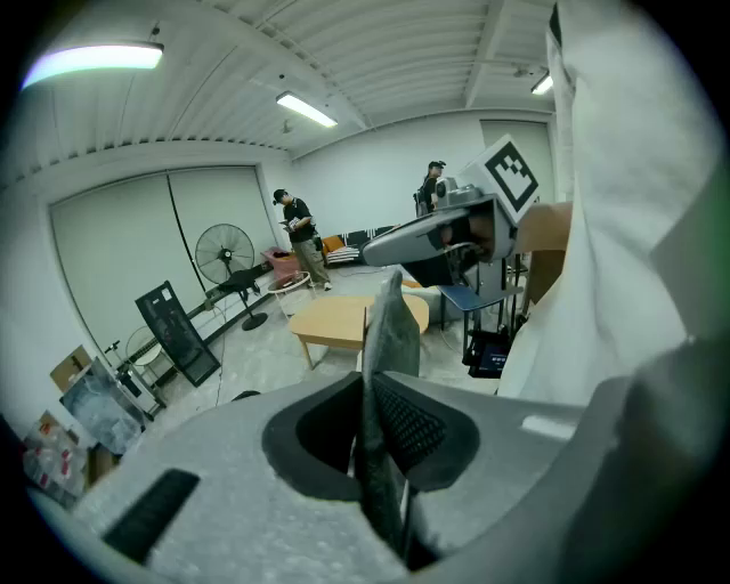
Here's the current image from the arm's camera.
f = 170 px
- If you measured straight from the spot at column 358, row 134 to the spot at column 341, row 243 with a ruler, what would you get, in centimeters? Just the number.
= 257.2
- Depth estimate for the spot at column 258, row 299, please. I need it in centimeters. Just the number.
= 292.9
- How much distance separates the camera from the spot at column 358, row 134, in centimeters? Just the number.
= 296.0
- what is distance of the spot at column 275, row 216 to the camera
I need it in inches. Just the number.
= 131.3
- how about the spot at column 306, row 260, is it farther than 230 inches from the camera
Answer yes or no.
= no
